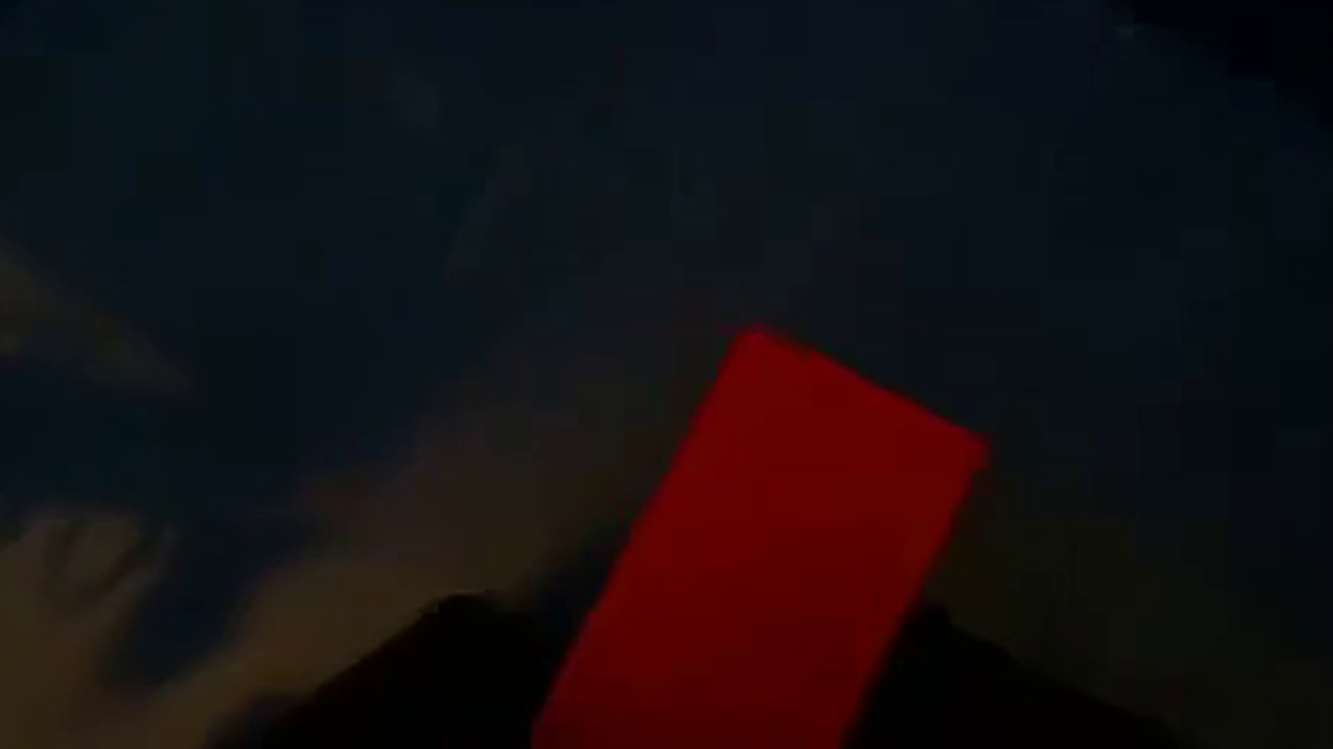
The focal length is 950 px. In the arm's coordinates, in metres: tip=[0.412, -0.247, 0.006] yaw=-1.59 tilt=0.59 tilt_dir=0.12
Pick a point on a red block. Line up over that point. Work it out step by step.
Red block: at (788, 538)
Going straight down, the gripper lands at: (676, 649)
Error right in the image ≈ 0.012 m
Error up in the image ≈ 0.011 m
Image right, in the arm's axes = (cos(yaw), sin(yaw)) = (cos(-1.59), sin(-1.59)) = (-0.019, -1.000)
Image up, in the arm's axes = (-sin(yaw), cos(yaw)) = (1.000, -0.019)
Move = error right · image right + error up · image up = 0.012 · (-0.019, -1.000) + 0.011 · (1.000, -0.019) = (0.011, -0.012) m
Goal = tip + move = (0.412, -0.247) + (0.011, -0.012) = (0.423, -0.259) m
Distance to move = √(0.011² + (-0.012)²) = 0.016 m
Lined up before the move (within 0.02 m)? 0.016 < 0.02, so yes
